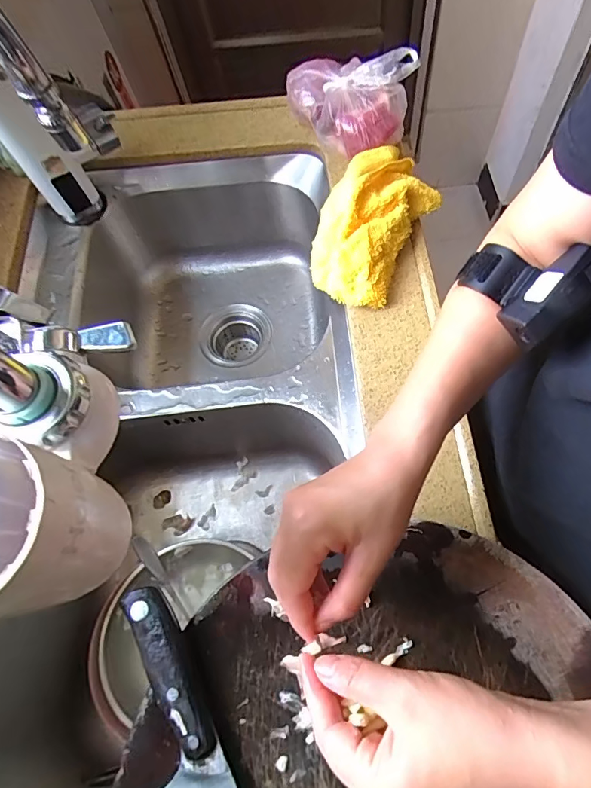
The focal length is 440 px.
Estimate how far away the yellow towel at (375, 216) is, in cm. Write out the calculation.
Edge pixels: (410, 157), (332, 299)
True size ≈ 17.9 cm
Size in the image = √((410 − 332)² + (299 − 157)²) = 162 px
Distance from the camera = focal length × true size ÷ size in the image = 440 × 17.9 ÷ 162 = 48.6 cm
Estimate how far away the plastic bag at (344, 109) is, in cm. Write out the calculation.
Edge pixels: (287, 100), (407, 100)
True size ≈ 14.5 cm
Size in the image = 407 − 287 = 120 px
Distance from the camera = focal length × true size ÷ size in the image = 440 × 14.5 ÷ 120 = 53.2 cm
